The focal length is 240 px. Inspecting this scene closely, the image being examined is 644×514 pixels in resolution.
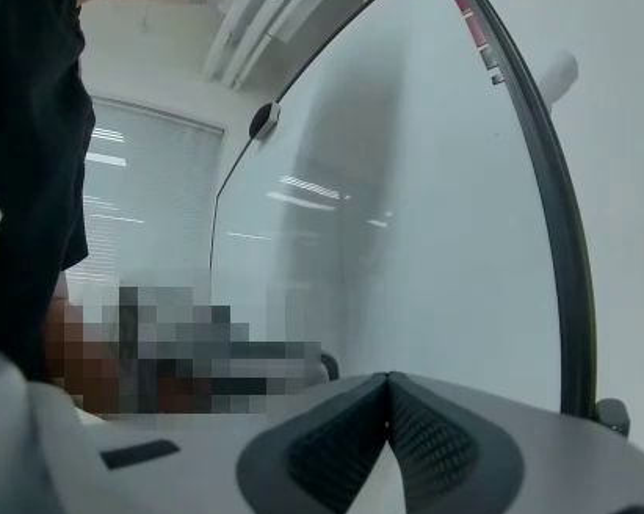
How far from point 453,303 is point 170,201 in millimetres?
1612

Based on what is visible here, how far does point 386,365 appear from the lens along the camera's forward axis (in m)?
0.199

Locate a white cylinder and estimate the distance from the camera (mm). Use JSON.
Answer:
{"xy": [557, 76], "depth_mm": 94}

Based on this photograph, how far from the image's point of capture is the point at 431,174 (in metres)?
0.174

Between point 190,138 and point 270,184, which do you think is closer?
point 270,184

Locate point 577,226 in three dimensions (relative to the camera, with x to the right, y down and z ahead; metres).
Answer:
(0.138, -0.018, 0.082)

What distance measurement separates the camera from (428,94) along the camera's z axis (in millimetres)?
181

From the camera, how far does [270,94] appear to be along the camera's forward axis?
1727mm

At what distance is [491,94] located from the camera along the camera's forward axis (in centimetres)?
12.9

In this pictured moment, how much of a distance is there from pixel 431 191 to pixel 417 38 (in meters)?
0.199

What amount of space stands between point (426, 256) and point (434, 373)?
9.4 centimetres

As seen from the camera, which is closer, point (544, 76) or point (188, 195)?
point (544, 76)

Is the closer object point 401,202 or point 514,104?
point 514,104

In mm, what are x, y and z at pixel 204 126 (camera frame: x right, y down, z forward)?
(-829, -862, 1483)

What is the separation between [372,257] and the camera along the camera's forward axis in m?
0.226

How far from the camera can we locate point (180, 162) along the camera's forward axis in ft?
4.598

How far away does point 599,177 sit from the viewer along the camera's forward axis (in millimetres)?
78

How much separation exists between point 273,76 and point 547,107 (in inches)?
87.61
